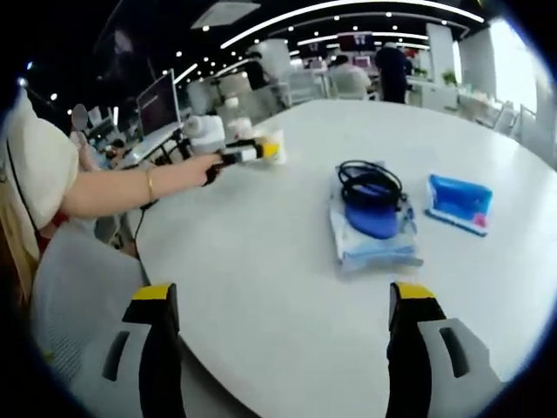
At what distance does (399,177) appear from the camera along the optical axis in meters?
0.30

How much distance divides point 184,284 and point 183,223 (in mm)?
152

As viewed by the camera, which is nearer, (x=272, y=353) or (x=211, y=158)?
(x=272, y=353)

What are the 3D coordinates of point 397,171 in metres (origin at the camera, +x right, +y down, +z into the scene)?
(0.227, -0.065, 0.310)

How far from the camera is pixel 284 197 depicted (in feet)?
1.08

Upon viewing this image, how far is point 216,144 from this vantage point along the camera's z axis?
1.005 feet

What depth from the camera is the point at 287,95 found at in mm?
2557

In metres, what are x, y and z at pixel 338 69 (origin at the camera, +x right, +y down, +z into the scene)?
(0.724, -1.766, 1.843)

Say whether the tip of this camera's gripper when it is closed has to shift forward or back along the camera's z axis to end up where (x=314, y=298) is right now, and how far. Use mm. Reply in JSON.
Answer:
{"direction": "forward", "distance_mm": 53}

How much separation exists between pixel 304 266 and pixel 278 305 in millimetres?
58

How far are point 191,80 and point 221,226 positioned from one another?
5483 mm

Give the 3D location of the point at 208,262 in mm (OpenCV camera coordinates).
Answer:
(-110, 85, 250)

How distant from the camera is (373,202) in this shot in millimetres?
235

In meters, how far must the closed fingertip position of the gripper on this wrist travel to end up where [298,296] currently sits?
0.07

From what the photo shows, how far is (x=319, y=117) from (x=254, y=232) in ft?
1.99

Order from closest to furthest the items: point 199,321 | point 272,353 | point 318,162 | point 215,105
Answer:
point 272,353
point 199,321
point 318,162
point 215,105

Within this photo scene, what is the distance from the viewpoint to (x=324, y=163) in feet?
1.28

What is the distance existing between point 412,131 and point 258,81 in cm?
343.0

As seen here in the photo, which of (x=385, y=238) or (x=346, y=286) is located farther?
(x=385, y=238)

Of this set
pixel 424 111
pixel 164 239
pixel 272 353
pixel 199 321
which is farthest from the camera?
pixel 424 111

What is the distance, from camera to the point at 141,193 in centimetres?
24.2

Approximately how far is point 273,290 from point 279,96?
354.6cm

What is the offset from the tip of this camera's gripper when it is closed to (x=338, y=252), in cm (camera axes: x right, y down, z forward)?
(5.3, -0.2, 7.2)

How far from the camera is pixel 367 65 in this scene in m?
2.11

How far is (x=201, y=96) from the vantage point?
13.360ft

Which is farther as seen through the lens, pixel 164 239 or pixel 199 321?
pixel 164 239

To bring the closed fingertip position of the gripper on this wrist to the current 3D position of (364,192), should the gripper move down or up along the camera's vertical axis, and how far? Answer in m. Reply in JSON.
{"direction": "up", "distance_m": 0.075}
